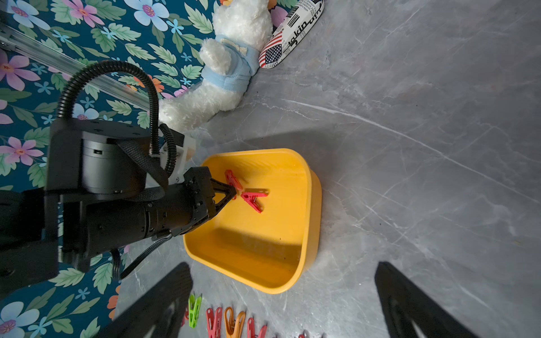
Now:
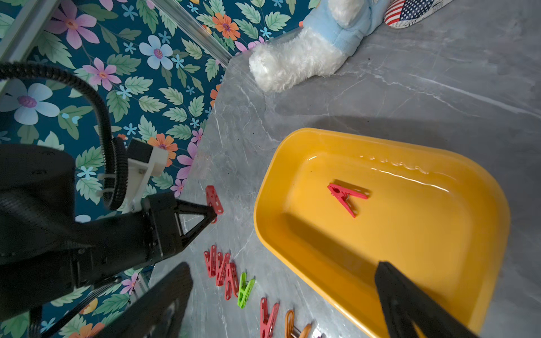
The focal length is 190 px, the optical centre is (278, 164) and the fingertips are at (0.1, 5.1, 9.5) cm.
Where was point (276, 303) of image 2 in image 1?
[219, 307]
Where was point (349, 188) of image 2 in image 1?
[255, 192]
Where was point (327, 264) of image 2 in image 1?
[247, 256]
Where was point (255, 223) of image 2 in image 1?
[186, 248]
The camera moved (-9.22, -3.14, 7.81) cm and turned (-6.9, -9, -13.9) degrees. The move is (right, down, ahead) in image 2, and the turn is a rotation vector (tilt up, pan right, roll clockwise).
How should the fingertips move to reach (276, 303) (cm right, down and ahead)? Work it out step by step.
Match in image 1: (219, 307)
Lens distortion: small
Corrected for the turn = (219, 307) rotated by (6.9, 9, 13.9) degrees = (227, 256)
Disparity in x = 227 − 276 = -49 px
Pixels from centre = 227 − 278 = -51 px
Depth = (focal length × move right − pixels from centre × move ahead) / disparity = (190 × (-9.22) − (-51) × 7.81) / (-49) = (-1751.8 − (-398.31)) / (-49) = -1353.49 / (-49) = 27.6 cm
Right of the camera ≈ -0.3 cm
Down from the camera ≈ 18.9 cm
Offset = (right, down, depth) − fingertips = (-0.3, 18.9, 27.6) − (0.1, 5.1, 9.5) = (-0.4, 13.8, 18.1) cm
Between the fingers? no
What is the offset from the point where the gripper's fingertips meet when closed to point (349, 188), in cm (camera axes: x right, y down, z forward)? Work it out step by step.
Match in image 1: (255, 192)
Lens distortion: small
Corrected for the turn = (255, 192) rotated by (6.9, 9, 13.9) degrees = (282, 166)
Disparity in x = 282 − 349 = -67 px
Pixels from centre = 282 − 278 = 4 px
Depth = (focal length × move right − pixels from centre × move ahead) / disparity = (190 × (-9.22) − 4 × 7.81) / (-67) = (-1751.8 − 31.24) / (-67) = -1783.04 / (-67) = 26.6 cm
Right of the camera ≈ 10.0 cm
Down from the camera ≈ 3.1 cm
Offset = (right, down, depth) − fingertips = (10.0, 3.1, 26.6) − (0.1, 5.1, 9.5) = (9.9, -2.0, 17.1) cm
Between the fingers? no
